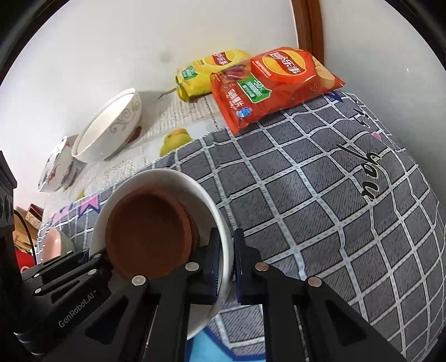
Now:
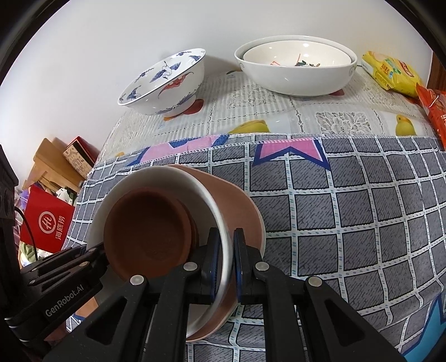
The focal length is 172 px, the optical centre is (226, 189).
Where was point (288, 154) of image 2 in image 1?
[87, 208]
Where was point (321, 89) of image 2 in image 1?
[105, 153]
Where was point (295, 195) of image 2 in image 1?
[86, 232]
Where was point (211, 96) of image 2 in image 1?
[79, 169]
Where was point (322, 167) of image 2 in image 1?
[97, 213]
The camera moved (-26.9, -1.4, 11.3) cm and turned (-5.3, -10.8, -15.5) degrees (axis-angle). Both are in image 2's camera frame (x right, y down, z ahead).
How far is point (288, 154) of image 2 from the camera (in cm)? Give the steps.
Same point in image 1: (87, 208)
Lens distortion: too large to triangulate
Depth ~ 17.0 cm
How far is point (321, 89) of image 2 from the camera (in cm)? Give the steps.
Same point in image 1: (105, 153)
Lens distortion: too large to triangulate
Depth ~ 17.0 cm
